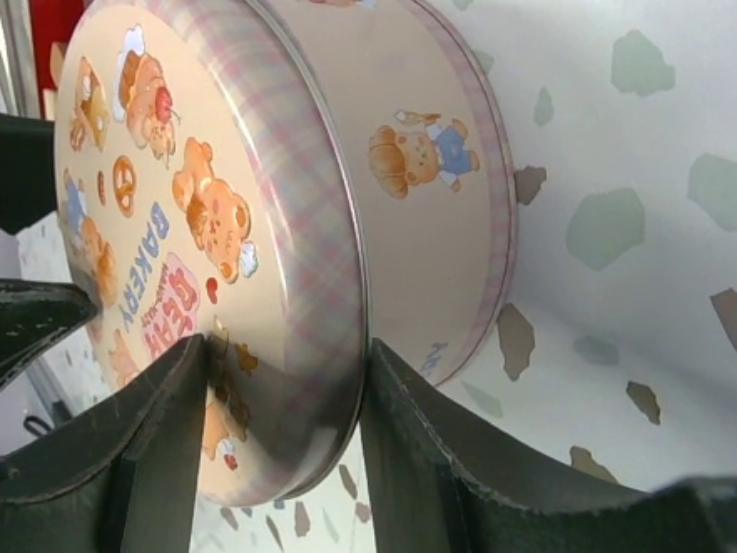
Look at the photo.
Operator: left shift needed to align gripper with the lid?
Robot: yep
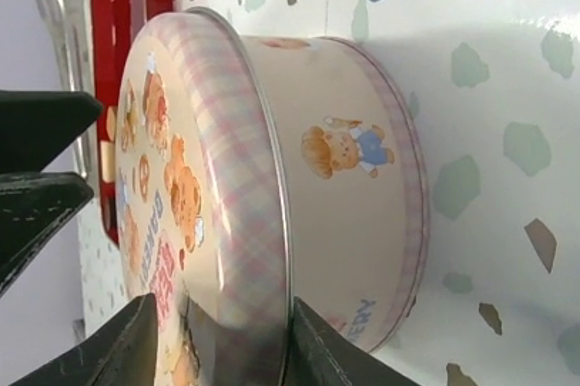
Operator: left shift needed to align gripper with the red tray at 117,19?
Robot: yep
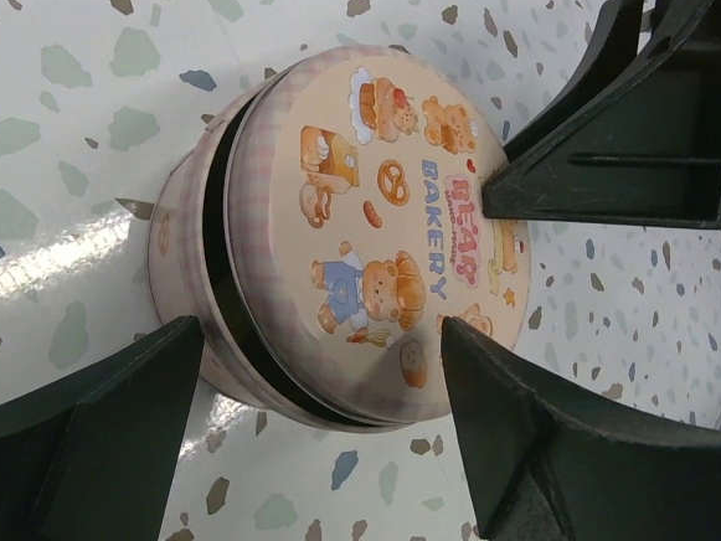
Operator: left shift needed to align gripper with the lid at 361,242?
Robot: nope
